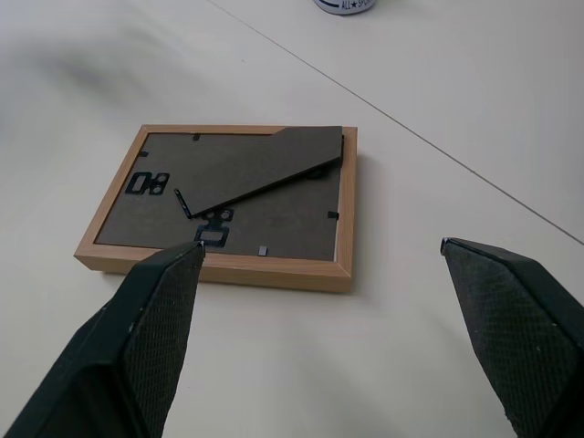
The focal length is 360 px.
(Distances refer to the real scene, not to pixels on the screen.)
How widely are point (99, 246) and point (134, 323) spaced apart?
184 mm

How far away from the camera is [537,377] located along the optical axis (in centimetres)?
6.4

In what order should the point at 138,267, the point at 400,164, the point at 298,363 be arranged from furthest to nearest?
the point at 400,164, the point at 298,363, the point at 138,267

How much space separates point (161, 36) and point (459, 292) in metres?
0.431

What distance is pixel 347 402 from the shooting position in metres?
0.169

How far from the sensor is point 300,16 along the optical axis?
1.334 feet

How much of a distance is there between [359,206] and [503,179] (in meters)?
0.102

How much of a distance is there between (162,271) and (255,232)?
142 mm

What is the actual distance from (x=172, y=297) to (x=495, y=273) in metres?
0.070

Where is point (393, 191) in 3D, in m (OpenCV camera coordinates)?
(0.073, -0.019, 0.248)

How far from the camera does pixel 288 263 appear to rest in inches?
7.79

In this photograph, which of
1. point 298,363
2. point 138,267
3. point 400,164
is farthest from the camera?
point 400,164

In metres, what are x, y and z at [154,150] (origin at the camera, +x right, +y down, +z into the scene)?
(-0.099, -0.052, 0.269)

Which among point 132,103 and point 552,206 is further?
point 132,103

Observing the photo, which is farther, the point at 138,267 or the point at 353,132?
the point at 353,132

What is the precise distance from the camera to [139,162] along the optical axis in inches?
10.36

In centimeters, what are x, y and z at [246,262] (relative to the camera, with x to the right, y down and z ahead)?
(-2.3, 2.4, 20.2)

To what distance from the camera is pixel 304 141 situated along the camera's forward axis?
0.246 m

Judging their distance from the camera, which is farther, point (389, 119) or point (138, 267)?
point (389, 119)

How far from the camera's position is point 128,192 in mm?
248

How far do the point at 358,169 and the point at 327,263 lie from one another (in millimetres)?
97

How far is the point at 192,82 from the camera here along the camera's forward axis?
0.351 metres

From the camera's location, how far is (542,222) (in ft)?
0.747
